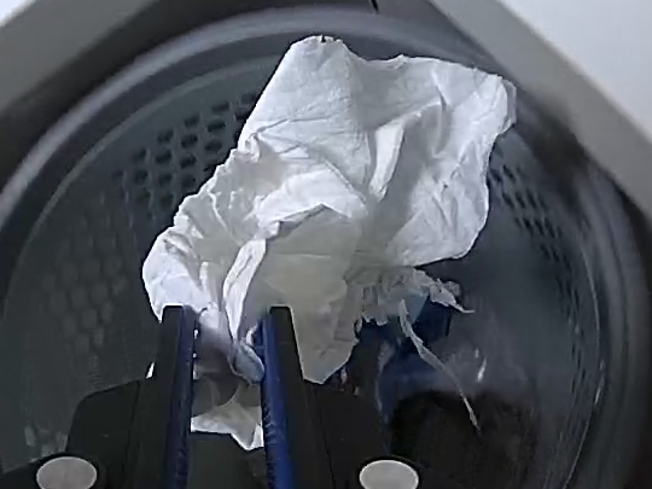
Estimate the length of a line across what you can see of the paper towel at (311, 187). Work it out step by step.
Physical span ≈ 4.7 cm
Endpoints: (240, 138), (423, 265)
Apparent span = √((423 - 240)² + (265 - 138)²) = 223 px
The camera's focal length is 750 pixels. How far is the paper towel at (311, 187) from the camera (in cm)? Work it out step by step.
Depth = focal length · physical span / apparent span = 750 · 4.7 / 223 = 15.8 cm
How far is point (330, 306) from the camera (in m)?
0.14
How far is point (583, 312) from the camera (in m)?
0.24
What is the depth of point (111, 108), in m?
0.32
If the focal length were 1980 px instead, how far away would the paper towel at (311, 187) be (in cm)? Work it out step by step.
Depth = focal length · physical span / apparent span = 1980 · 4.7 / 223 = 41.7 cm
